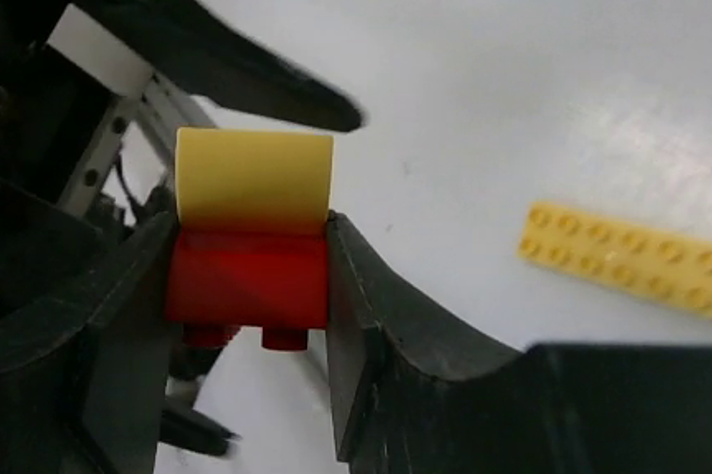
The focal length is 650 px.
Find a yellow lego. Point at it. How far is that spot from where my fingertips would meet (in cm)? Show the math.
Where the fingertips would meet: at (250, 227), depth ≈ 14.9 cm
Yellow lego: at (678, 271), depth ≈ 28.0 cm
Ahead = object depth − fingertip depth = 28.0 − 14.9 = 13.1 cm
Right of the fingertips ≈ 18.1 cm
Down from the fingertips ≈ 3.7 cm
Straight-line distance = √(ahead² + right² + down²) = √(13.1² + 18.1² + 3.7²) = 22.6 cm
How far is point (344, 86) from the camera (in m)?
0.49
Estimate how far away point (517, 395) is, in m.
0.04
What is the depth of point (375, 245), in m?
0.43
